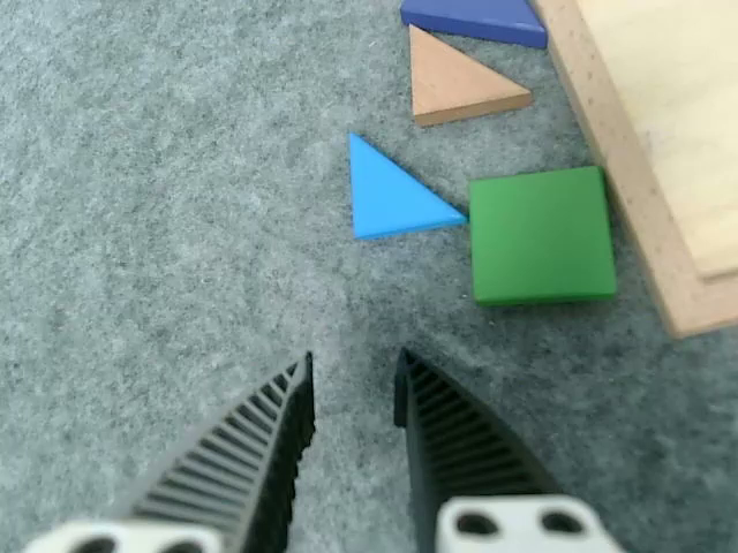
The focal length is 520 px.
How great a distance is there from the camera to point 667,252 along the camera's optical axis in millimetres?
121

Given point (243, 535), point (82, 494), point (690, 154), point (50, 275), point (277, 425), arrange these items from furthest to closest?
point (50, 275) > point (82, 494) > point (690, 154) > point (277, 425) > point (243, 535)

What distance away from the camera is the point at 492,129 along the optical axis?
14.3 cm

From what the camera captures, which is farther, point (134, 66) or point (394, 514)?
point (134, 66)

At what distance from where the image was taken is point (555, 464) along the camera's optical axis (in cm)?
12.1

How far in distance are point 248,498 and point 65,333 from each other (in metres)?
0.118

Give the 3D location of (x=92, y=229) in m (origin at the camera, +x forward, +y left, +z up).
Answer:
(0.174, 0.091, 0.016)

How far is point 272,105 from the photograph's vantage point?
164 mm

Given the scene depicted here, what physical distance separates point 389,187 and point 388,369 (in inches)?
1.95

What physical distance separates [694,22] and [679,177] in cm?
4.2

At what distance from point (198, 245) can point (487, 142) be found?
0.091 m

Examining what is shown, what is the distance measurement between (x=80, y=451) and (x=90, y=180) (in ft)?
0.291

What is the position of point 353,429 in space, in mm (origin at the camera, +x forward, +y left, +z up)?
(136, 4, -40)

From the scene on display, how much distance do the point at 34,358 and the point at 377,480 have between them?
0.394ft

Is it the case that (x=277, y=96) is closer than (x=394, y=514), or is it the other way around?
(x=394, y=514)

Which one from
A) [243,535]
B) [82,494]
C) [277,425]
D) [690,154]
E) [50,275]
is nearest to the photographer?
[243,535]

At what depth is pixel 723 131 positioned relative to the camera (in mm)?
125

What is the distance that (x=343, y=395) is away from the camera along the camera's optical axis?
138 mm

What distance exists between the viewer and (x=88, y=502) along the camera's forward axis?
153mm

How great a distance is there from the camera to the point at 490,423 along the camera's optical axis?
9.7cm

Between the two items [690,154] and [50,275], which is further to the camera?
[50,275]

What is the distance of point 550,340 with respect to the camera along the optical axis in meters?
0.126

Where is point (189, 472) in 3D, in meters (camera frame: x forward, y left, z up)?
(0.086, 0.029, -0.032)
